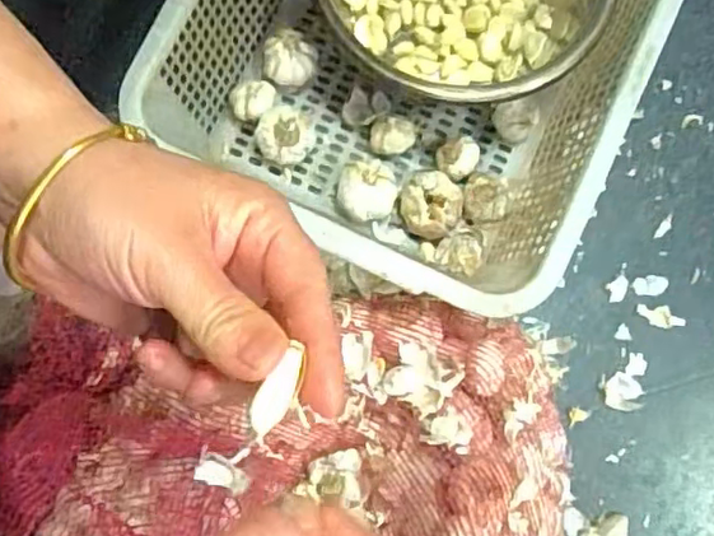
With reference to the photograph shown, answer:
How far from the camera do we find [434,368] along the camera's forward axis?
1.911 ft

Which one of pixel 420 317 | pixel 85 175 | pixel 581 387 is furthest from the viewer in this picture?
pixel 581 387

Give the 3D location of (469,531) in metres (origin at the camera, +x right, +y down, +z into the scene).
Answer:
(0.079, 0.188, 0.535)

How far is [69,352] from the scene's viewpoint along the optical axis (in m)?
0.64

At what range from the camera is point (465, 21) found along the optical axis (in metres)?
0.74

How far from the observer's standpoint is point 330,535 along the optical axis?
0.26 meters

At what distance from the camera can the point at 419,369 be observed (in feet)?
1.90

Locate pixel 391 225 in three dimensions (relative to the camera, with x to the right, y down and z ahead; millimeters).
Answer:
(32, -40, 711)

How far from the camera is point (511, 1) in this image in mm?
738

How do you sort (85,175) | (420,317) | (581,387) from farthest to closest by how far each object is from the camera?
(581,387) > (420,317) > (85,175)

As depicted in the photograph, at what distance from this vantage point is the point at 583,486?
67.1 centimetres

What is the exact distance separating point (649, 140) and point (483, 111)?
0.17 m

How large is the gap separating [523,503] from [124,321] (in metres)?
0.38

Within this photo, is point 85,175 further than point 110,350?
No

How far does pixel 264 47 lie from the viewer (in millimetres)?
718

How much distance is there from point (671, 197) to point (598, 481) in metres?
0.28

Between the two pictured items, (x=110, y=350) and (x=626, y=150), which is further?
(x=626, y=150)

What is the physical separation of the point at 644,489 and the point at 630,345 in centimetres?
12.9

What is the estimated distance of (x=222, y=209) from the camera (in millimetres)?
260

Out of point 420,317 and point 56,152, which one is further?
point 420,317

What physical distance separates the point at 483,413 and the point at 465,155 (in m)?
0.25

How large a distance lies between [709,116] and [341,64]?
36.6cm

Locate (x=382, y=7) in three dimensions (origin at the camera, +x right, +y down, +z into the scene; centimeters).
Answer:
(2.5, -25.7, 74.2)
